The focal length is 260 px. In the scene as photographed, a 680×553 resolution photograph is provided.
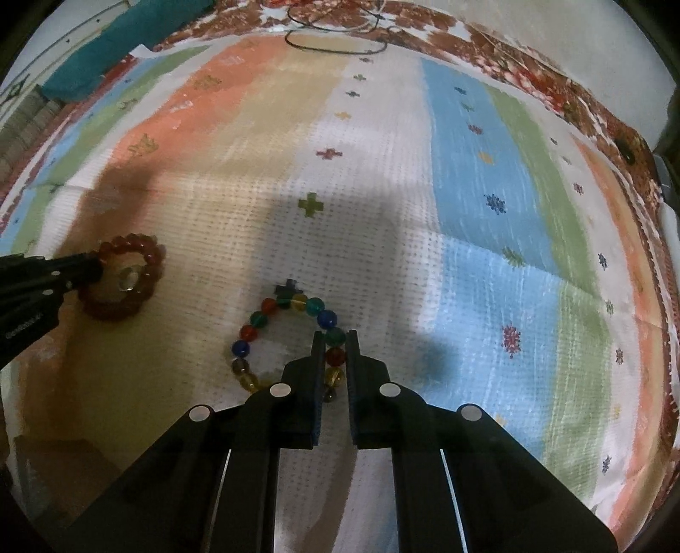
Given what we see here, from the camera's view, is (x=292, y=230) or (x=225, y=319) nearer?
(x=225, y=319)

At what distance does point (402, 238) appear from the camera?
0.15 metres

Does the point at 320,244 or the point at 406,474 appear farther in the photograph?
the point at 320,244

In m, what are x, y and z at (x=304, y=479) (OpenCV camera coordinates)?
(-0.018, 0.102, 0.103)

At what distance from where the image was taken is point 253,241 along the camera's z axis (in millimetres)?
151

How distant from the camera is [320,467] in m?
0.11

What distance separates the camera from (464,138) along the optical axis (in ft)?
0.71

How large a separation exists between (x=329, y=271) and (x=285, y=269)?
0.083ft

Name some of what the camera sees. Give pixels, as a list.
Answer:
- multicoloured bead bracelet (254, 327)
- red bracelet (146, 255)
- thin black cord (327, 50)
- brown block (51, 472)

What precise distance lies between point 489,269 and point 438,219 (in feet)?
0.16

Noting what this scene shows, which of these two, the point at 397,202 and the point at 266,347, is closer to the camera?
the point at 266,347

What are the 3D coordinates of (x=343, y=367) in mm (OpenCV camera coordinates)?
(2, 44, 125)

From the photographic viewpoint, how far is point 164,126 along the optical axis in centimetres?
19.3

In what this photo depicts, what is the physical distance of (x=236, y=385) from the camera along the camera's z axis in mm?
121

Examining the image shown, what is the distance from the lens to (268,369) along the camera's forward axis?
0.412 feet

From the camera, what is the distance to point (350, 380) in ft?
0.28

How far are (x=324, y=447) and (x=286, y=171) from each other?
17.4 centimetres

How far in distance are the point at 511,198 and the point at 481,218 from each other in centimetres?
5.7
